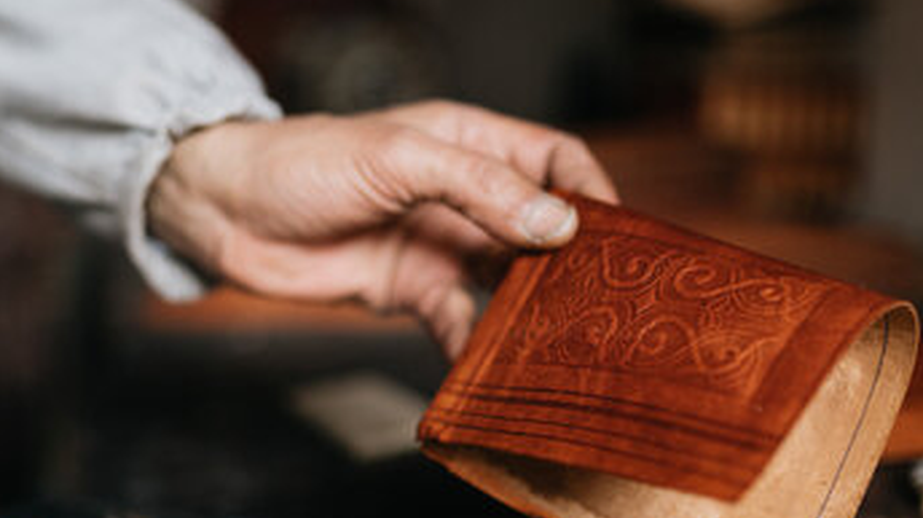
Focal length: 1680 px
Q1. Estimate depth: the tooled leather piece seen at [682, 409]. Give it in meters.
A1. 0.555m

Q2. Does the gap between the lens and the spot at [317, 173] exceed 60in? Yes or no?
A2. no

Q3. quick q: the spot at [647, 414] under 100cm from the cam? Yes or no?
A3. yes

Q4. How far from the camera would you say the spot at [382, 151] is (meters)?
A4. 0.712m

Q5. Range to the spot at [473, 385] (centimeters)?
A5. 62.0cm

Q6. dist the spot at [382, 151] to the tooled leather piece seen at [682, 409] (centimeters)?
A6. 21.3cm

